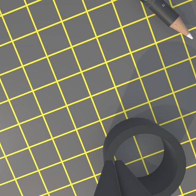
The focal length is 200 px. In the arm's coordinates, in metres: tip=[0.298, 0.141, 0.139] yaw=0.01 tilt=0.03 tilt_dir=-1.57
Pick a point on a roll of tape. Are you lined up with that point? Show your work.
Roll of tape: at (170, 162)
Spot straight below the gripper: (104, 117)
Error right in the image: about 0.083 m
Error up in the image: about -0.054 m
Image right, in the arm's axes = (cos(yaw), sin(yaw)) = (cos(0.01), sin(0.01)) = (1.000, 0.010)
Image up, in the arm's axes = (-sin(yaw), cos(yaw)) = (-0.010, 1.000)
Move = error right * image right + error up * image up = 0.083 * (1.000, 0.010) + (-0.054) * (-0.010, 1.000) = (0.084, -0.053) m
New position = tip + move = (0.298, 0.141) + (0.084, -0.053) = (0.382, 0.088) m
Distance to move = sqrt(0.084^2 + (-0.053)^2) = 0.099 m
Lined up (within 0.02 m)? 0.099 >= 0.02, so no
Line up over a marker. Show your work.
Marker: at (167, 15)
Spot straight below the gripper: (104, 117)
Error right in the image: about 0.078 m
Error up in the image: about 0.130 m
Image right, in the arm's axes = (cos(yaw), sin(yaw)) = (cos(0.01), sin(0.01)) = (1.000, 0.010)
Image up, in the arm's axes = (-sin(yaw), cos(yaw)) = (-0.010, 1.000)
Move = error right * image right + error up * image up = 0.078 * (1.000, 0.010) + 0.130 * (-0.010, 1.000) = (0.077, 0.131) m
New position = tip + move = (0.298, 0.141) + (0.077, 0.131) = (0.375, 0.272) m
Distance to move = sqrt(0.077^2 + 0.131^2) = 0.152 m
Lined up before the move (within 0.02 m)? 0.152 >= 0.02, so no
